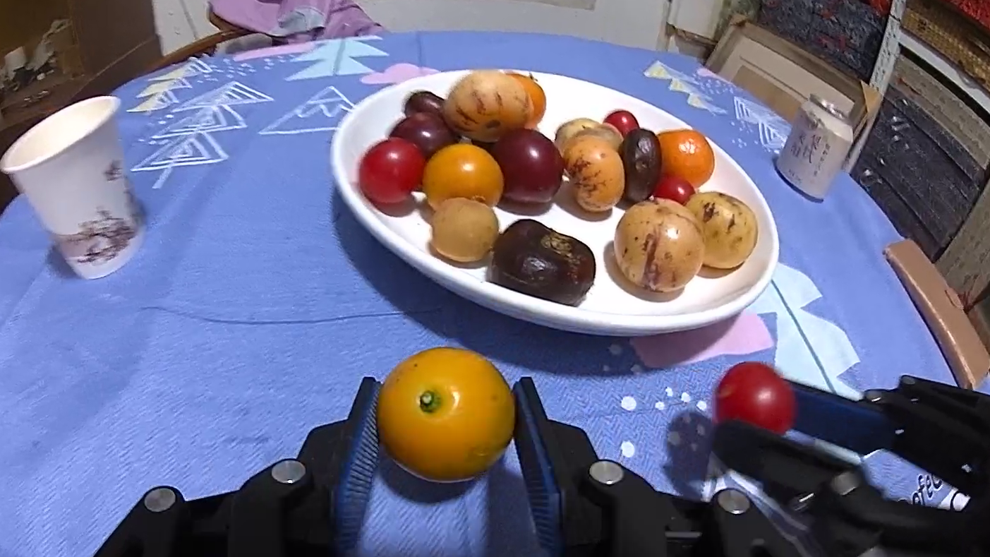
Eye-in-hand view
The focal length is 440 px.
breadth of the yellow-orange tomato at <444, 411> (centimetres) ... 3.4
the yellow-orange tomato at <444, 411>–the purple cloth at <291, 6> distance (centimetres) ... 104.5
the yellow-orange tomato at <444, 411> range from camera (centimetres) ... 9.6
